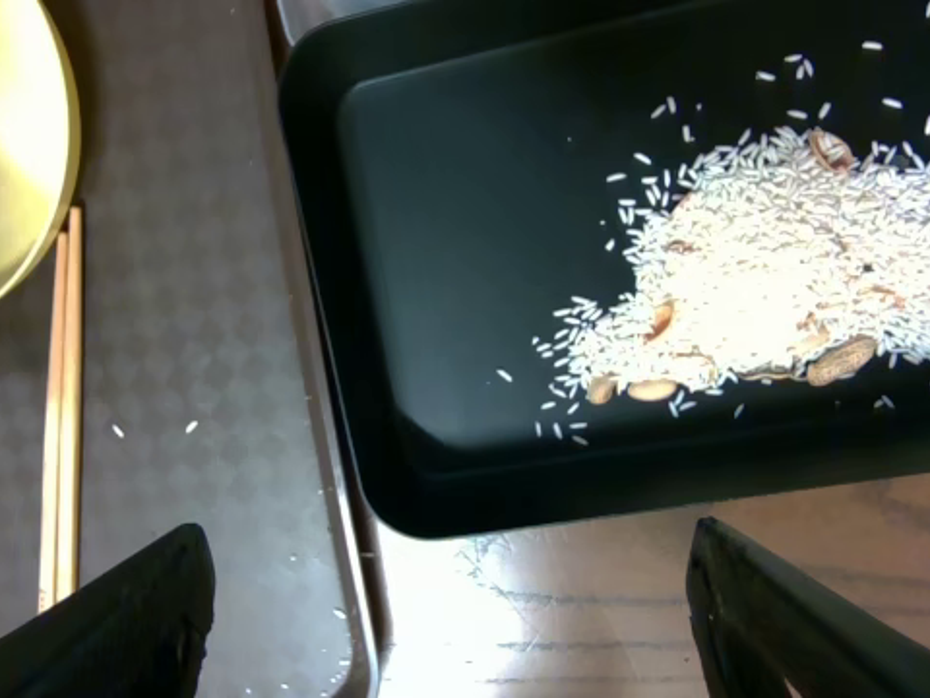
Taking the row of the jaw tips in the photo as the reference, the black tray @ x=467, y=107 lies above it.
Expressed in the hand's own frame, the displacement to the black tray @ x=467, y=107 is 1 centimeter to the right, 5 centimeters up and 19 centimeters forward.
